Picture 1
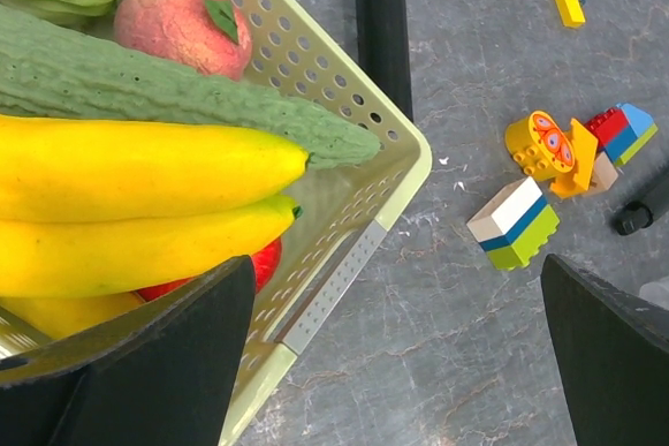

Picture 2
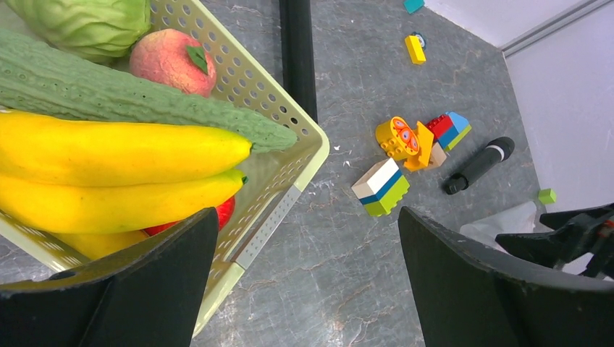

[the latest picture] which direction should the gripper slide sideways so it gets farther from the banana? Right.
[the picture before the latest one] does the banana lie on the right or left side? Left.
